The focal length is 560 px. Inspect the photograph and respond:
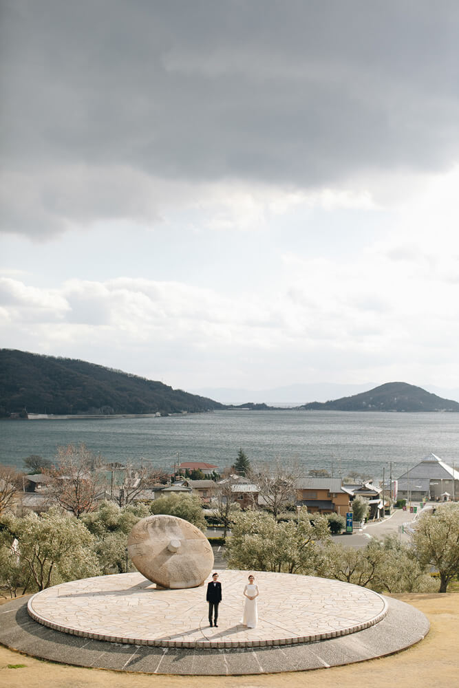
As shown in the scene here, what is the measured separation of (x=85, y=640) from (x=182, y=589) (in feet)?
17.4

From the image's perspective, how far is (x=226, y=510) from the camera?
61.5 m

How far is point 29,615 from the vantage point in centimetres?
1736

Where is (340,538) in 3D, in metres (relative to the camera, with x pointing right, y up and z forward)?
(11.49, -20.17, 57.94)

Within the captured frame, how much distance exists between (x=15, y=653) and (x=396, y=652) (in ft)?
33.6

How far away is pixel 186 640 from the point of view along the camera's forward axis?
14.5 metres

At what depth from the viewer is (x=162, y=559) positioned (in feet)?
65.7

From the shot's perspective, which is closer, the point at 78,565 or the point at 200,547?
the point at 200,547

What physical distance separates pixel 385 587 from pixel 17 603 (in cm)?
1837

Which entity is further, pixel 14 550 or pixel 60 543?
pixel 14 550

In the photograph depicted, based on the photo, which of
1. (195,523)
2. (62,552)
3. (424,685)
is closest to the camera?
(424,685)

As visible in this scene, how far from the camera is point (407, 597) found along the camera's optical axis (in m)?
24.1

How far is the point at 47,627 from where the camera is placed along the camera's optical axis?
16141 millimetres

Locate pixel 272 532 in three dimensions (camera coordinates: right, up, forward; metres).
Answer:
(2.18, -9.46, 28.06)

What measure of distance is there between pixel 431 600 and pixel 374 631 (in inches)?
331

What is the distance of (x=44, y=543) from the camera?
24.8 metres

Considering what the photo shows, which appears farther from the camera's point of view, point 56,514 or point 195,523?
point 195,523

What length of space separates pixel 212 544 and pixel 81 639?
38909 millimetres

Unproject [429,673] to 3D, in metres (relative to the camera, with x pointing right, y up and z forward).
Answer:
(4.91, -8.11, 13.75)

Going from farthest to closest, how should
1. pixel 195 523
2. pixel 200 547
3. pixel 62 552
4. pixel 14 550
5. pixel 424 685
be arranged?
1. pixel 195 523
2. pixel 14 550
3. pixel 62 552
4. pixel 200 547
5. pixel 424 685

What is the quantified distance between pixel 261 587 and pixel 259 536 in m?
7.16

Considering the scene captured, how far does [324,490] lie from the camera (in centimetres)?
7394

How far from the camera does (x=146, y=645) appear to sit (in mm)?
14555
